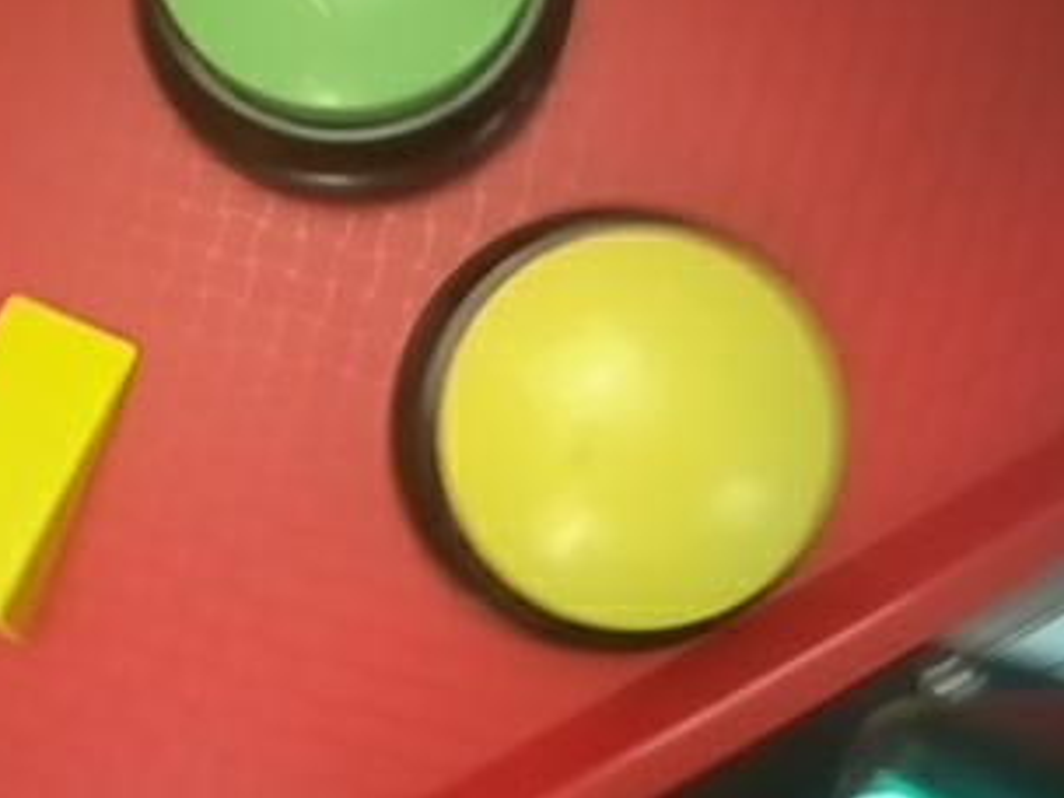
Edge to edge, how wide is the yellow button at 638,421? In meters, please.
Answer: 0.078 meters.
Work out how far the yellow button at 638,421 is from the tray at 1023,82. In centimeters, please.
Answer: 12.1 centimeters.
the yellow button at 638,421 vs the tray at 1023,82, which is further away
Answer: The tray.
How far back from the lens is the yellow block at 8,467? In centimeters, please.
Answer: 21.9 centimeters.
